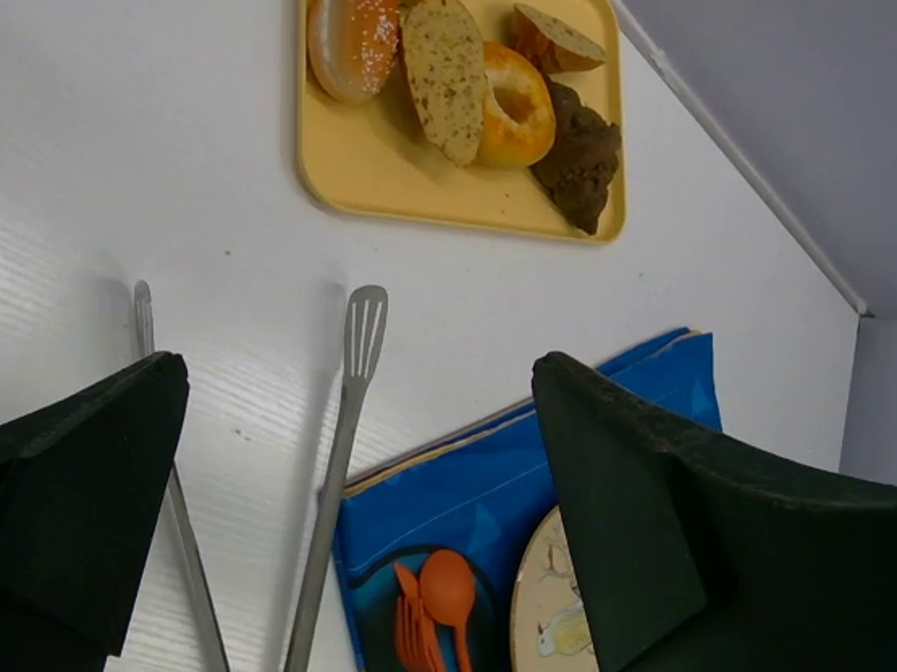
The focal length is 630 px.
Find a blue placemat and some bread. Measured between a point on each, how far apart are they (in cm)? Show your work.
Blue placemat: pixel (474, 493), depth ≈ 42.4 cm
Bread: pixel (353, 10), depth ≈ 35.4 cm
Difference in the image plane ≈ 30.3 cm
Depth difference = 42.4 − 35.4 = 7.0 cm
Total distance = √(difference in the image plane² + depth difference²) = √(30.3² + 7.0²) = 31.1 cm
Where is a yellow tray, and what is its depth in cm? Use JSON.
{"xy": [367, 159], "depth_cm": 40.1}
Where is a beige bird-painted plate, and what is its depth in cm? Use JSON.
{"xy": [550, 640], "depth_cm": 44.7}
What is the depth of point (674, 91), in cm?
61.7
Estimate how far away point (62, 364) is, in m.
0.295
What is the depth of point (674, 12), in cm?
57.1
